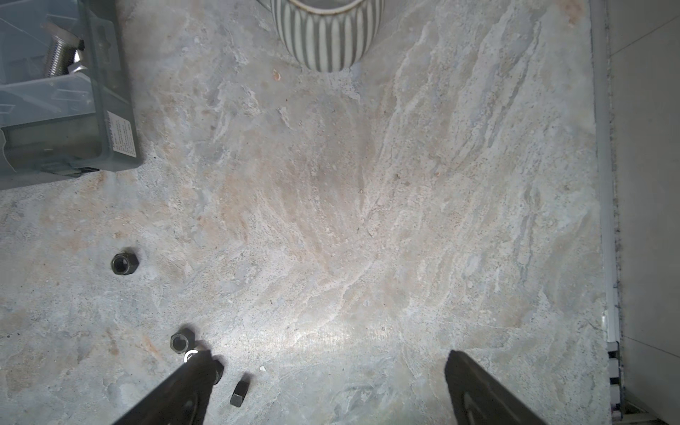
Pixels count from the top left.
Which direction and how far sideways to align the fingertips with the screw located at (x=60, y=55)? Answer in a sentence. To be in line with the screw located at (x=60, y=55), the fingertips should slide 25.0 centimeters to the left.
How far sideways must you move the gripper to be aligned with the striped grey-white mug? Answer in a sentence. The horizontal offset in the image from the tool tip to the striped grey-white mug is 0.2 centimeters to the right.
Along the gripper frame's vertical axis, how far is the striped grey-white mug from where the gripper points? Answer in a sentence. In gripper coordinates, the vertical delta from the gripper's pointing axis to the striped grey-white mug is 13.4 centimeters up.
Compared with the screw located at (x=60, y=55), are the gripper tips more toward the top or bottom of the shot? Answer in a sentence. The gripper tips are closer to the bottom edge than the screw located at (x=60, y=55).
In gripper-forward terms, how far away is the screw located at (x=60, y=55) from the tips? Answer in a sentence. The remaining forward travel before the fingers are even with the screw located at (x=60, y=55) is 21.4 centimeters.
